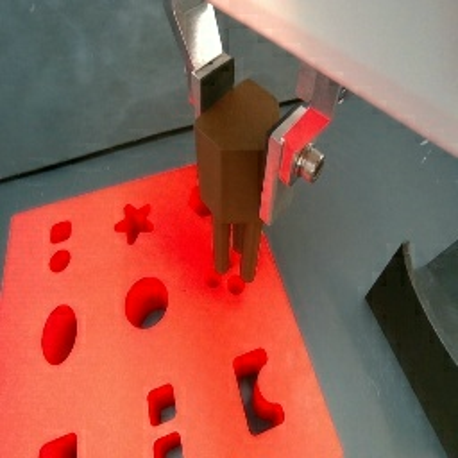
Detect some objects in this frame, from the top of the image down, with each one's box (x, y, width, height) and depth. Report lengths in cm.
- red board with holes: [0, 168, 342, 290]; 21.8 cm
- black curved block: [367, 243, 91, 215]; 22.7 cm

